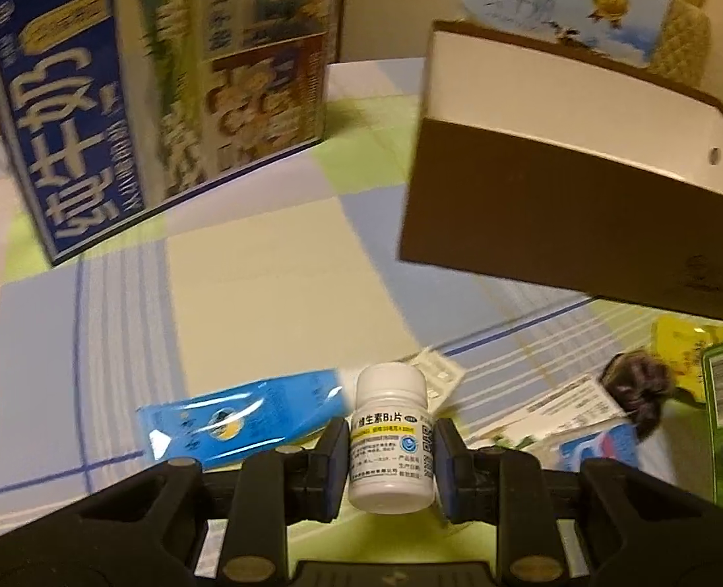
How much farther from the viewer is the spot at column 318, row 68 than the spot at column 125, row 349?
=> 112 millimetres.
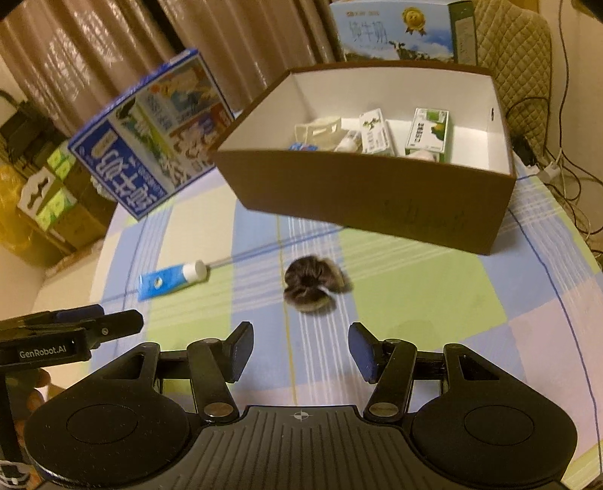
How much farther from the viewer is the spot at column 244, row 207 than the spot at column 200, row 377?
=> 346 millimetres.
